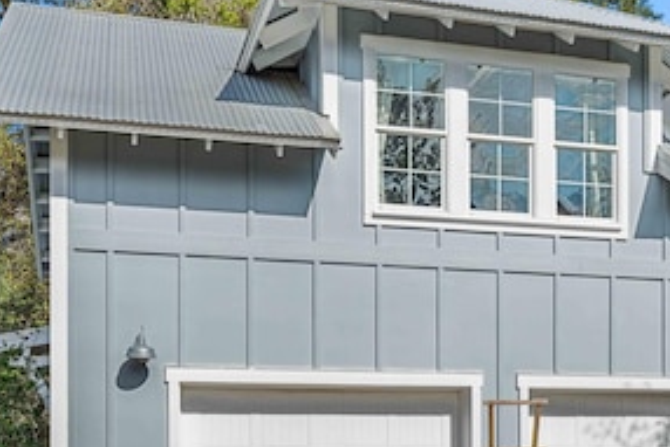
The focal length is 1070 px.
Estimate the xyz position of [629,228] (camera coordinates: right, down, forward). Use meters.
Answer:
(3.00, 0.04, 10.72)

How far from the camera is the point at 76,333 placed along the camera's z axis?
9517mm

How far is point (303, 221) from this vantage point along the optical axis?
10.1 metres

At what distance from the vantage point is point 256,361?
9.88m

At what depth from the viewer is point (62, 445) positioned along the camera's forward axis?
935 centimetres

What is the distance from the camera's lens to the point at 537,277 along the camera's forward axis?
10513mm

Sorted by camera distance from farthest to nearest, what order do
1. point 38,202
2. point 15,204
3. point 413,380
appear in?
point 15,204, point 38,202, point 413,380

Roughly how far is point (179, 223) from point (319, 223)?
1280mm

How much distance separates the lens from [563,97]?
10.9 metres

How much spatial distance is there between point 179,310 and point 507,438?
3.36m

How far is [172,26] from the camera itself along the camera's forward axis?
43.1 feet

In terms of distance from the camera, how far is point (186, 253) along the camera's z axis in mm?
9814

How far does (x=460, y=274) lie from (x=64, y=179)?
371 cm

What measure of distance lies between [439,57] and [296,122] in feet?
5.31

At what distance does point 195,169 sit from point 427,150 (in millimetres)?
2253

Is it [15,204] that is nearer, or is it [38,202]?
[38,202]

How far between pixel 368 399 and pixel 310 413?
59 cm

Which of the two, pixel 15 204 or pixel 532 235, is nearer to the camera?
pixel 532 235

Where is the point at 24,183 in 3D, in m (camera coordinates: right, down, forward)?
(-6.10, -0.76, 22.22)

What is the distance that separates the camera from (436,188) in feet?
34.5

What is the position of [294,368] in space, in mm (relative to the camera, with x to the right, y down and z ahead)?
(-370, 1343, 9955)

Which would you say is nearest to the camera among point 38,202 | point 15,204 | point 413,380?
point 413,380
